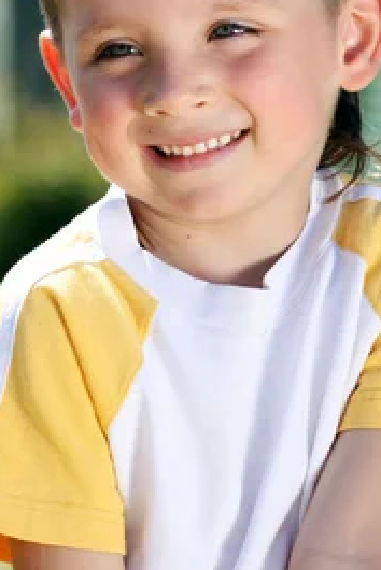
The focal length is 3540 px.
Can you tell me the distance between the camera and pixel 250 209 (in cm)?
329

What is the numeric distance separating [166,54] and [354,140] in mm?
502

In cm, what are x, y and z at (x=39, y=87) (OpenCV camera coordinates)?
(-72, -95, 1701)

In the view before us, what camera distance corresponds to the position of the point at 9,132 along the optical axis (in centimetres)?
1645

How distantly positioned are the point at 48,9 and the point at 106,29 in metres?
0.22

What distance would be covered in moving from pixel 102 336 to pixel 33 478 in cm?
14

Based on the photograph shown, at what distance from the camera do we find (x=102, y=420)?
3.20 m

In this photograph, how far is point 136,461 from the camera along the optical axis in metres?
3.23

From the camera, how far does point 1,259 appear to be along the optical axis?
14374mm

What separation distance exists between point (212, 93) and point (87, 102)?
140 mm

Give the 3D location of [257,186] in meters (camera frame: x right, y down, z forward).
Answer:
(0.06, -0.09, 3.22)

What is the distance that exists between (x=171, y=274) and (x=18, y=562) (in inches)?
12.0

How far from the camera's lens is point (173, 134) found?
3.14m

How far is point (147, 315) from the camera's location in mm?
3225

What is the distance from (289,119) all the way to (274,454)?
307mm

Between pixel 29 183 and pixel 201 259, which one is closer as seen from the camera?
pixel 201 259

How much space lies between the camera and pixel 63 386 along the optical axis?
10.4 feet

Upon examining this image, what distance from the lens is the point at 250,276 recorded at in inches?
132

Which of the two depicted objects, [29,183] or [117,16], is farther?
[29,183]

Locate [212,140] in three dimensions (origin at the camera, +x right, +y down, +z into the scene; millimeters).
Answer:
(19, -128, 3163)

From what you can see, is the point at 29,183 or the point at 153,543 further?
the point at 29,183
